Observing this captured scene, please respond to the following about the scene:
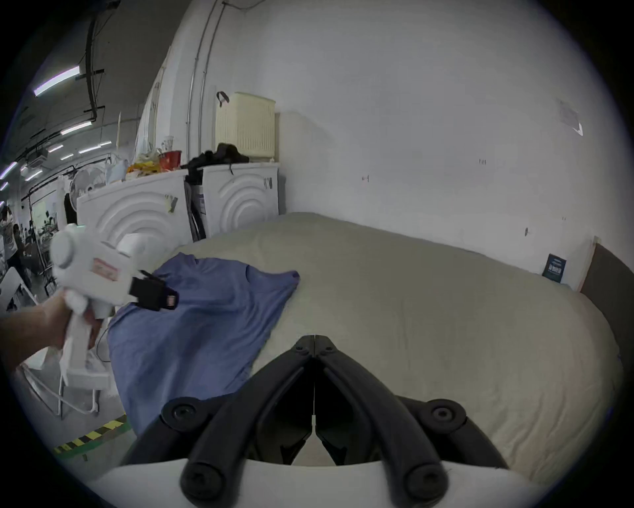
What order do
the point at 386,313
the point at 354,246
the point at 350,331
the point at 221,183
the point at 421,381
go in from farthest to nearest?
the point at 221,183 → the point at 354,246 → the point at 386,313 → the point at 350,331 → the point at 421,381

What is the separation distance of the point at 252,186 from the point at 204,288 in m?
0.81

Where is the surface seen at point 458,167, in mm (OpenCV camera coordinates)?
(704, -431, 699)

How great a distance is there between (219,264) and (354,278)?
0.41m

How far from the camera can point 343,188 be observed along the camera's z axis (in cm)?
111.2

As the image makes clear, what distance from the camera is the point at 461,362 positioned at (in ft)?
0.76

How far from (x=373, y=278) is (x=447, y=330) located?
238 mm

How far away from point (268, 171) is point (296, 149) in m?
0.28

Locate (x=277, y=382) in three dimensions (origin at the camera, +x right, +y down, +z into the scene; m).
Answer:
(-0.016, 0.051, 0.062)

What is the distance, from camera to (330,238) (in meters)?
0.78

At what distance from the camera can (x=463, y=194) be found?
72.6 centimetres

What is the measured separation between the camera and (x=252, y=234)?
80.0 centimetres

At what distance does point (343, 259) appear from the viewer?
60.1 cm

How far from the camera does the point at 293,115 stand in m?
1.11

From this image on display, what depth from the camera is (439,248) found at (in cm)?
74.1

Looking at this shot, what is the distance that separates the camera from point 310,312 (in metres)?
0.37

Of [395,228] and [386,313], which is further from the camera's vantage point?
[395,228]

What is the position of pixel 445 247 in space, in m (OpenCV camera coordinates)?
(0.604, -0.032, 0.752)

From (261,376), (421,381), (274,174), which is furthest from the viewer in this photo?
(274,174)

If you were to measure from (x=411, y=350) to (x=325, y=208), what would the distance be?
107.8cm

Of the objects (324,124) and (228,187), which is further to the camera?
(324,124)

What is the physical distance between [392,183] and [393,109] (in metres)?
0.43

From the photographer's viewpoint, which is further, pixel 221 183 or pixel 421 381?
pixel 221 183
